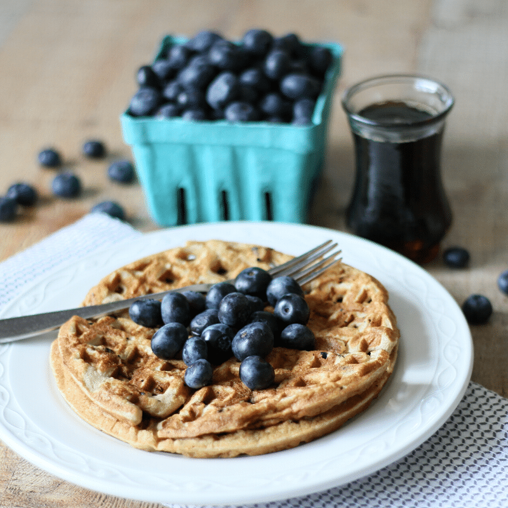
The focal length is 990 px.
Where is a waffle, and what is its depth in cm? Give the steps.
Position in the image: (226, 406)
Edges: (53, 370), (396, 352)
Size in the image = √((396 − 53)² + (370 − 352)²) = 343 px
Actual size ≈ 14.5 cm
Depth = focal length × actual size / size in the image = 990 × 14.5 / 343 = 41.9 cm
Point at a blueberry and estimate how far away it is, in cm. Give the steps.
Position in the image: (253, 341)
Edges: (233, 351), (271, 331)
Size in the image = √((271 − 233)² + (351 − 331)²) = 43 px
Actual size ≈ 1.8 cm
Depth = focal length × actual size / size in the image = 990 × 1.8 / 43 = 41.4 cm
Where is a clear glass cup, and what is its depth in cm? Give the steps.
Position in the image: (399, 163)
Edges: (394, 75), (406, 256)
Size in the image = √((406 − 394)² + (256 − 75)²) = 181 px
Actual size ≈ 9.6 cm
Depth = focal length × actual size / size in the image = 990 × 9.6 / 181 = 52.5 cm
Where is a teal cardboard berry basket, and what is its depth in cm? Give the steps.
Position in the image: (229, 163)
Edges: (138, 174), (324, 148)
Size in the image = √((324 − 138)² + (174 − 148)²) = 188 px
Actual size ≈ 10.5 cm
Depth = focal length × actual size / size in the image = 990 × 10.5 / 188 = 55.3 cm
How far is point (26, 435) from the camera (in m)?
0.40
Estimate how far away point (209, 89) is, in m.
0.54
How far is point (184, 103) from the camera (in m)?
0.54
